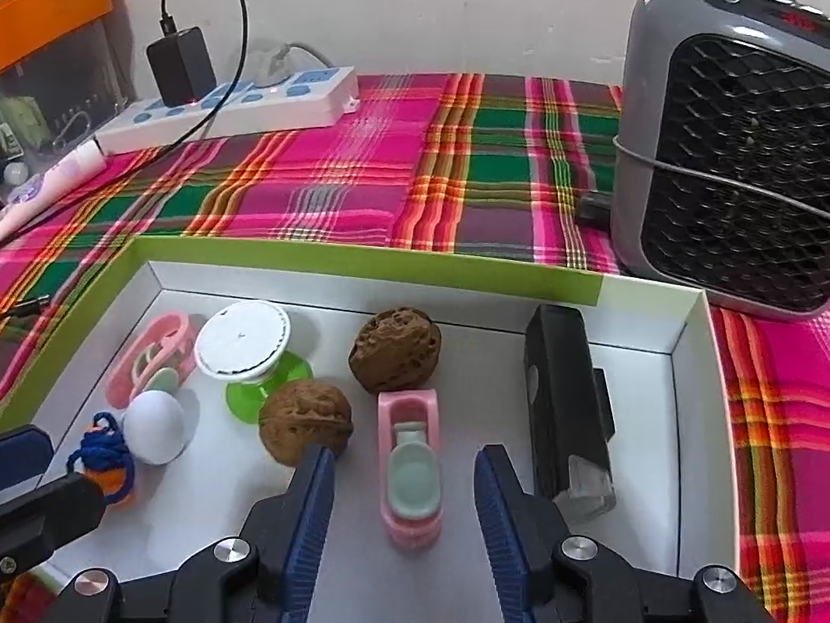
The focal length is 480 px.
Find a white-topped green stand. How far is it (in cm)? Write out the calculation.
Position in the image: (248, 353)
Opposite edges: (219, 380), (290, 327)
Size in the image = sqrt((290 - 219)**2 + (380 - 327)**2) = 89 px
True size ~ 2.8 cm
Distance from the camera = focal length * true size / size in the image = 480 * 2.8 / 89 = 15.1 cm
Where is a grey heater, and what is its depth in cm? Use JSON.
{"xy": [754, 143], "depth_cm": 12.0}
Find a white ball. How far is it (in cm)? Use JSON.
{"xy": [156, 424], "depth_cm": 14.7}
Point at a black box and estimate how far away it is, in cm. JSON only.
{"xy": [563, 400], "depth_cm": 12.8}
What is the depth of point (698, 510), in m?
0.11
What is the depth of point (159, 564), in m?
0.13
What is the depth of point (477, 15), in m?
0.39
